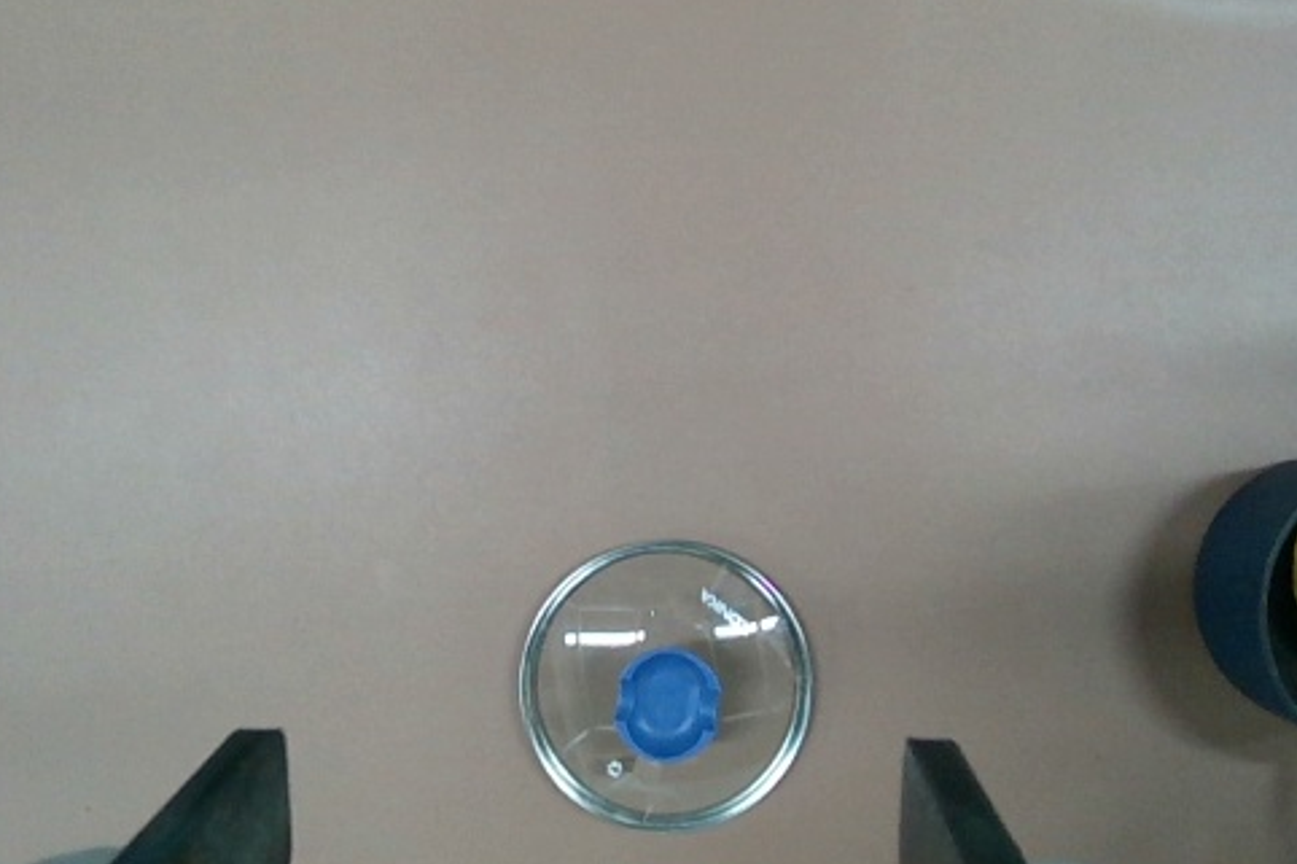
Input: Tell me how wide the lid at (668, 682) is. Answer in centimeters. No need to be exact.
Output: 17 centimeters
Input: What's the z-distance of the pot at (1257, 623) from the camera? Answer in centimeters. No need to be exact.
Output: 55 centimeters
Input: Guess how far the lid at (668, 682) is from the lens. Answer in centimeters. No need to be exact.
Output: 57 centimeters
